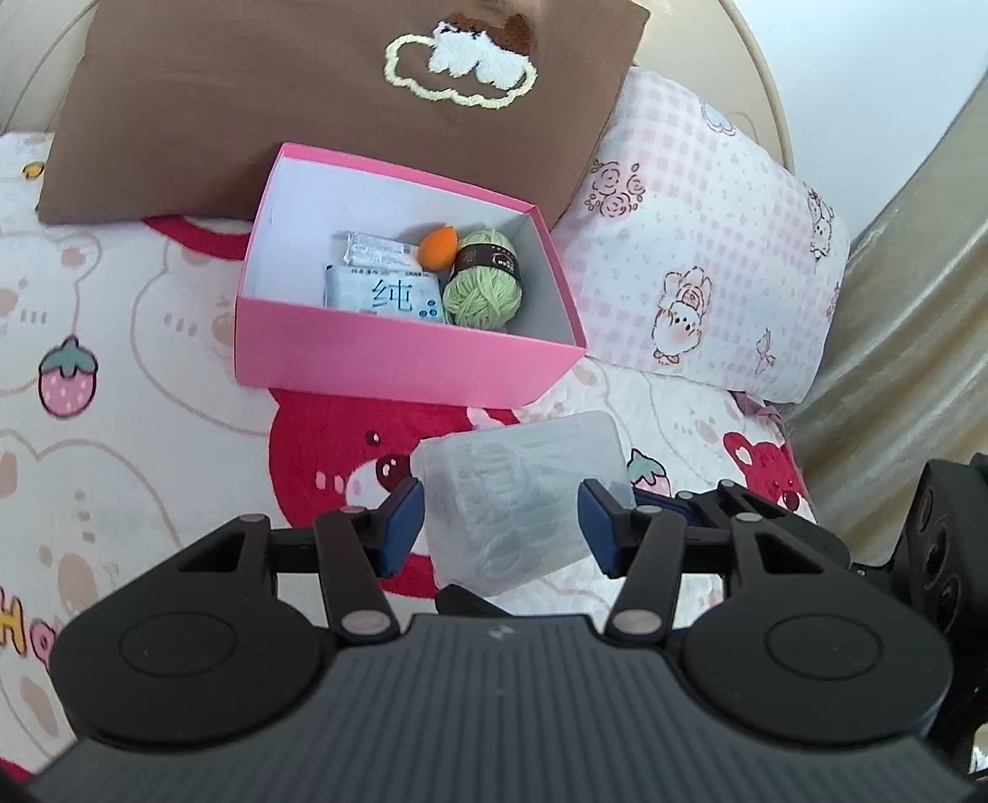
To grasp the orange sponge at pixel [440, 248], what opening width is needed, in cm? A grasp on the orange sponge at pixel [440, 248] requires a jaw opening of about 4.0 cm.
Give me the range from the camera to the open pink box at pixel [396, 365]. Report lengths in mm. The open pink box at pixel [396, 365] has a depth from the camera of 359 mm.
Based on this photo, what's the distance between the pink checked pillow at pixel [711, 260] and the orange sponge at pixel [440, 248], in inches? Measured point to point, the pink checked pillow at pixel [711, 260] and the orange sponge at pixel [440, 248] are 14.6 in apart.
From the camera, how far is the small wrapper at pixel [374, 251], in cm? Seen from the camera, the small wrapper at pixel [374, 251] lies at a depth of 46.0 cm.
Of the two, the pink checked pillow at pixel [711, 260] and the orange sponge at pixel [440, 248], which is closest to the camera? Of the orange sponge at pixel [440, 248] and the pink checked pillow at pixel [711, 260], the one nearer the lens is the orange sponge.
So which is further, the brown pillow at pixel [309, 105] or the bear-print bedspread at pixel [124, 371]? Of the brown pillow at pixel [309, 105] and the bear-print bedspread at pixel [124, 371], the one farther from the camera is the brown pillow.
